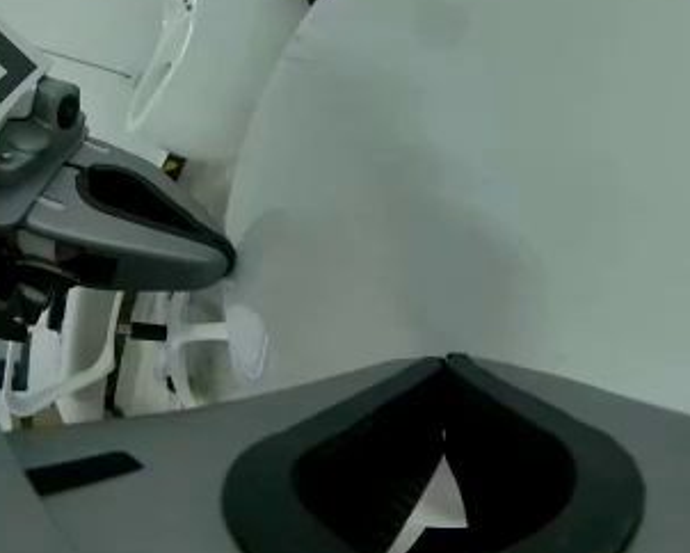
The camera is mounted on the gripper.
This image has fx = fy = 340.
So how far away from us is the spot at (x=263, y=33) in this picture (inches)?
Depth: 30.9 inches.
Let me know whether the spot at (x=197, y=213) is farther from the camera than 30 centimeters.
no
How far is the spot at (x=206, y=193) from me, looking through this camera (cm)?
I'd say 135.4 centimeters.
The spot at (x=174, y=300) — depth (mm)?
I'd say 1074 millimeters.
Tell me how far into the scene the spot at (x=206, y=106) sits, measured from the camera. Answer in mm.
It's about 853 millimeters away.
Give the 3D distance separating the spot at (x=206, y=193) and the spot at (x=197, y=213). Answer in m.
Around 1.274 meters, point to point.
